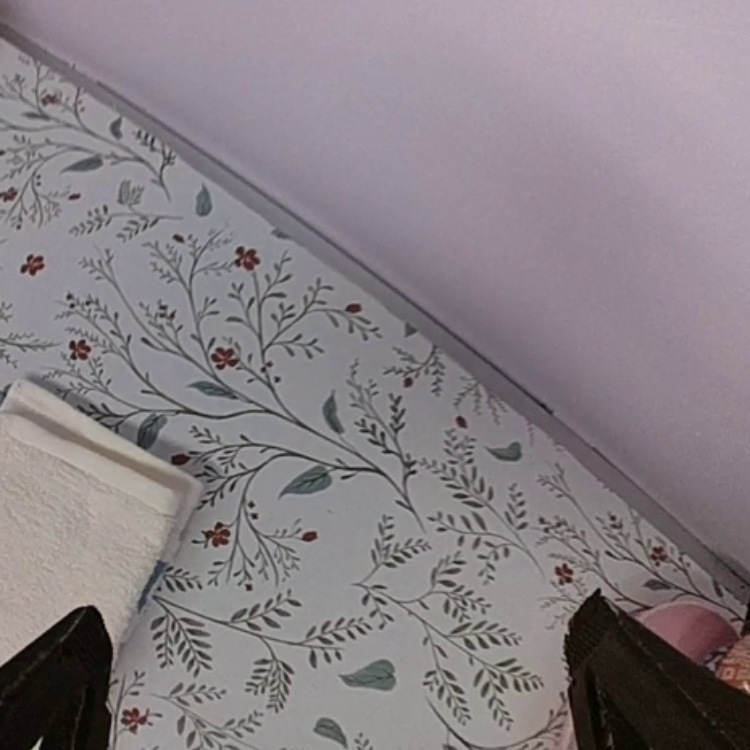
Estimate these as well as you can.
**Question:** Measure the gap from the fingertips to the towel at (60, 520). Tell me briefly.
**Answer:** Close to 22.1 centimetres.

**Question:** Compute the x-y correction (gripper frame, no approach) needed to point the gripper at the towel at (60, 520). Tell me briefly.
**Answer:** Shift 14.4 centimetres to the left and 9.9 centimetres down.

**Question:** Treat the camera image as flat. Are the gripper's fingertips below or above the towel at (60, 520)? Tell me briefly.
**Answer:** The gripper's fingertips appear below the towel at (60, 520) in the camera image.

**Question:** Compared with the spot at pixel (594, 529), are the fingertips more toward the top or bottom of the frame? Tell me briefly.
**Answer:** The fingertips are nearer the bottom of the frame than the spot at pixel (594, 529).

